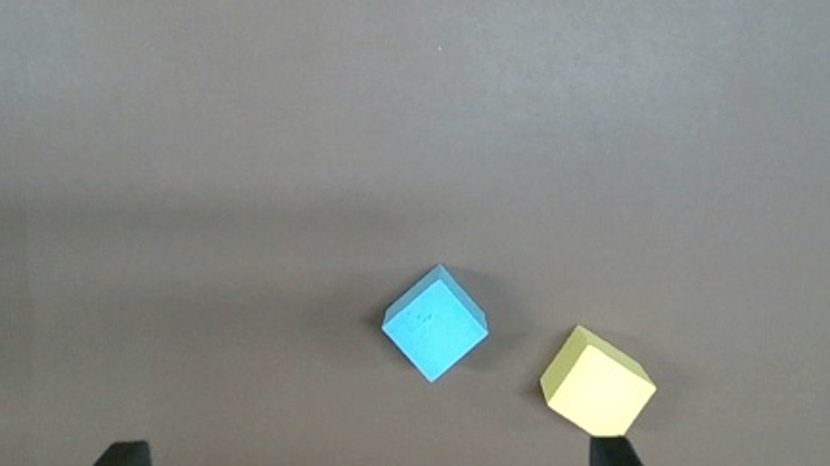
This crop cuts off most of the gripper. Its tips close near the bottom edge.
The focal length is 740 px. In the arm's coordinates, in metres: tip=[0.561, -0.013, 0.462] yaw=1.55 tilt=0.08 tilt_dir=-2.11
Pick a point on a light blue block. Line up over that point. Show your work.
Light blue block: pixel (432, 323)
Where the gripper would land: (444, 206)
Gap right in the image ≈ -0.008 m
Gap up in the image ≈ -0.085 m
Image right, in the arm's axes = (cos(yaw), sin(yaw)) = (cos(1.55), sin(1.55)) = (0.021, 1.000)
Image up, in the arm's axes = (-sin(yaw), cos(yaw)) = (-1.000, 0.021)
Move = gap right × image right + gap up × image up = -0.008 × (0.021, 1.000) + (-0.085) × (-1.000, 0.021) = (0.085, -0.010) m
Goal = tip + move = (0.561, -0.013) + (0.085, -0.010) = (0.646, -0.023) m
Distance to move = √(0.085² + (-0.010)²) = 0.086 m
Lined up before the move (within 0.02 m)? 0.086 ≥ 0.02, so no
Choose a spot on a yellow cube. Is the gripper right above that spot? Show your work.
Yellow cube: pixel (595, 384)
Where the gripper would land: (444, 206)
Gap right in the image ≈ 0.119 m
Gap up in the image ≈ -0.134 m
Image right, in the arm's axes = (cos(yaw), sin(yaw)) = (cos(1.55), sin(1.55)) = (0.021, 1.000)
Image up, in the arm's axes = (-sin(yaw), cos(yaw)) = (-1.000, 0.021)
Move = gap right × image right + gap up × image up = 0.119 × (0.021, 1.000) + (-0.134) × (-1.000, 0.021) = (0.136, 0.116) m
Goal = tip + move = (0.561, -0.013) + (0.136, 0.116) = (0.697, 0.103) m
Distance to move = √(0.136² + 0.116²) = 0.179 m
Lined up (within 0.02 m)? 0.179 ≥ 0.02, so no
